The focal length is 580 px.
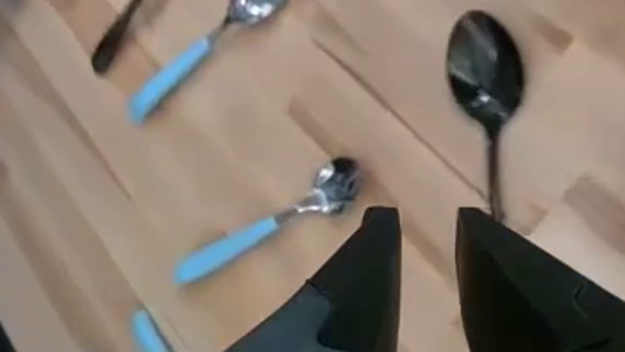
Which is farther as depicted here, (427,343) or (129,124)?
(129,124)

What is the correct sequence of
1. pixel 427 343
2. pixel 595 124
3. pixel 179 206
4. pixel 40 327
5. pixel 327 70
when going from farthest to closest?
pixel 40 327 → pixel 179 206 → pixel 327 70 → pixel 427 343 → pixel 595 124

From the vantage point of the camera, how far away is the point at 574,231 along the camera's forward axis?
25.5cm

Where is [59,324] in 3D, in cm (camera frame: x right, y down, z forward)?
(-19.2, 11.3, 48.1)

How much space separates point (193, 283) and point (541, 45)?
26.3cm

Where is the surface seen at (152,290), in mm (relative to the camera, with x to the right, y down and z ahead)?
(-107, 77, 419)

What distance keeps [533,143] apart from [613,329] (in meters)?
0.220

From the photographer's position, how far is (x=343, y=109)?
0.328 metres

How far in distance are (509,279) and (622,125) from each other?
0.205 metres

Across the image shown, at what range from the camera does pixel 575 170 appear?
0.254 metres

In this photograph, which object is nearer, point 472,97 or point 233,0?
point 472,97

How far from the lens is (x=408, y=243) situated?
30.4 cm

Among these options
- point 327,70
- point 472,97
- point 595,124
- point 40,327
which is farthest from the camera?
point 40,327

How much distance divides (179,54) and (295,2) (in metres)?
0.101

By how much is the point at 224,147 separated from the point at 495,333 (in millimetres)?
314

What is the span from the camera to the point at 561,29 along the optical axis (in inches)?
10.09

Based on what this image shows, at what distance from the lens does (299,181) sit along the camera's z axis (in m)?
0.346

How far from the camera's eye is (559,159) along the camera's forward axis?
258mm

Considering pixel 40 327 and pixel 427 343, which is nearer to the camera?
pixel 427 343

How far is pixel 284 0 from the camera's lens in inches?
13.74

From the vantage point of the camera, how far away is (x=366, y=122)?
31.9 centimetres

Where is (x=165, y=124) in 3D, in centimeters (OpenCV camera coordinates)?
(-10.0, -3.6, 41.3)

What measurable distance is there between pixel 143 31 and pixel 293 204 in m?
0.181
